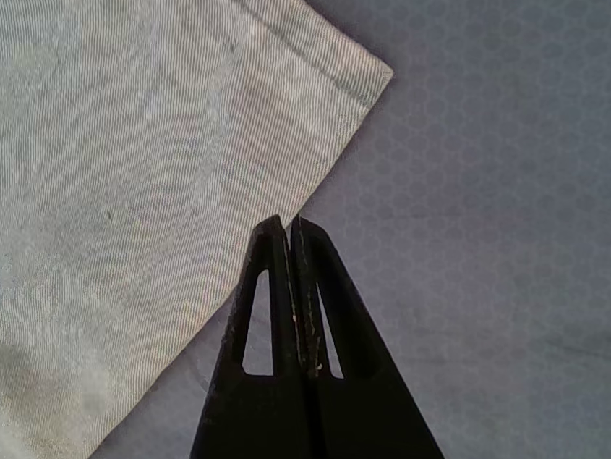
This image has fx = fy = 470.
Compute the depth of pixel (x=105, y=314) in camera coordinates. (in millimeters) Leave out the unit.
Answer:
222
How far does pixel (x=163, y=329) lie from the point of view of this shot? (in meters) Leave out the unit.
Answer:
0.220
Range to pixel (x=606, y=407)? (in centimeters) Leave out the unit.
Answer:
20.4
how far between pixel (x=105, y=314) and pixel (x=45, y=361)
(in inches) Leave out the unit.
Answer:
1.9
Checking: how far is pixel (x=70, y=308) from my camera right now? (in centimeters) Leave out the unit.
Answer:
22.3
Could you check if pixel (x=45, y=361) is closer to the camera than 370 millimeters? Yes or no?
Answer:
Yes
